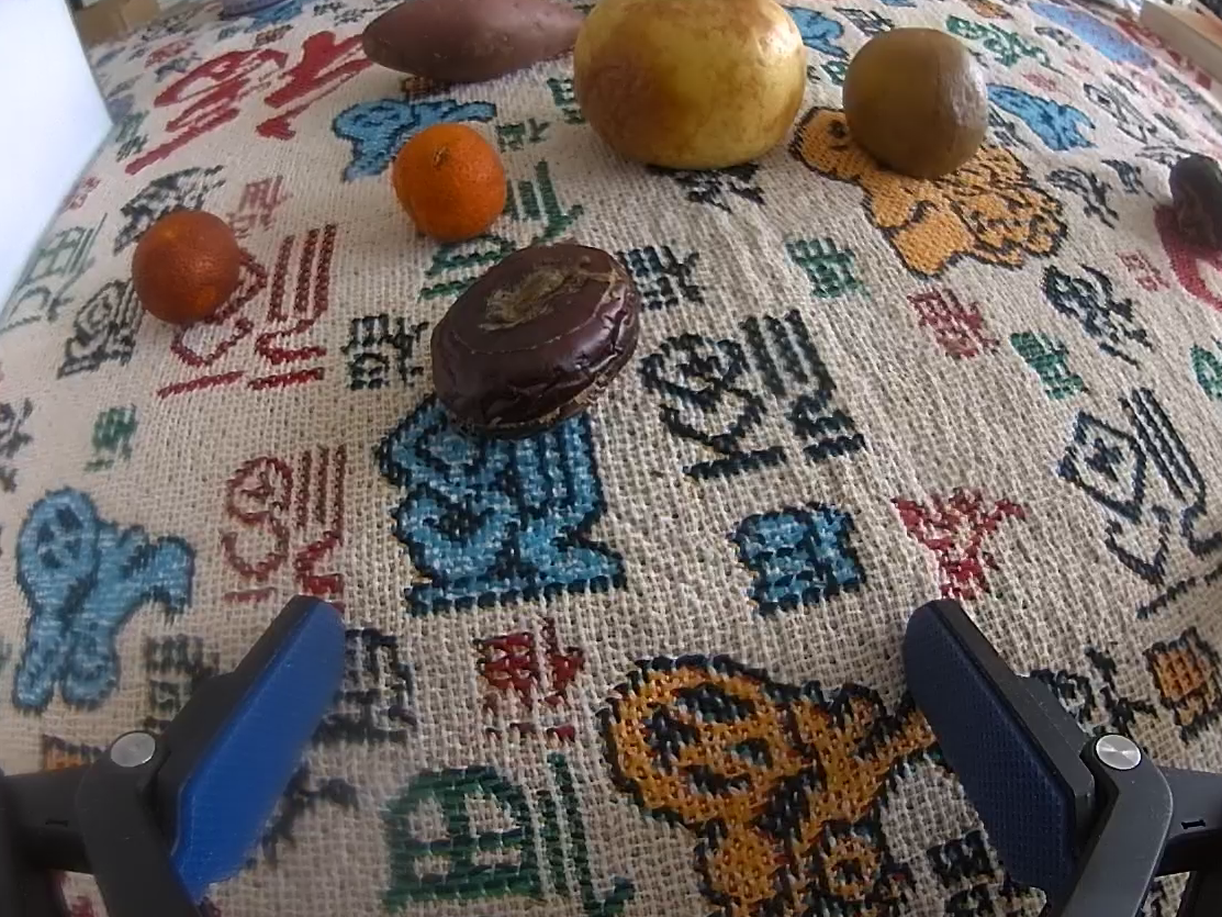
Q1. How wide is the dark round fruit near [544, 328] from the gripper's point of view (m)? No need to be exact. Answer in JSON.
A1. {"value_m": 0.04}

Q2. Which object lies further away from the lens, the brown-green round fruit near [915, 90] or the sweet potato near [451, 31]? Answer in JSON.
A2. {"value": "sweet potato"}

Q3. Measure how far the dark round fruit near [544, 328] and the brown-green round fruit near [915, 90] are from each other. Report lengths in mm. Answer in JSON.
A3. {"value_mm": 135}

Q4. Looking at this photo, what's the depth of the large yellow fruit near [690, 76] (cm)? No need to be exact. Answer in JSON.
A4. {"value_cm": 15}

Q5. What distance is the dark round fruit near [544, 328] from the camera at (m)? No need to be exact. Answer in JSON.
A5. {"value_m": 0.12}

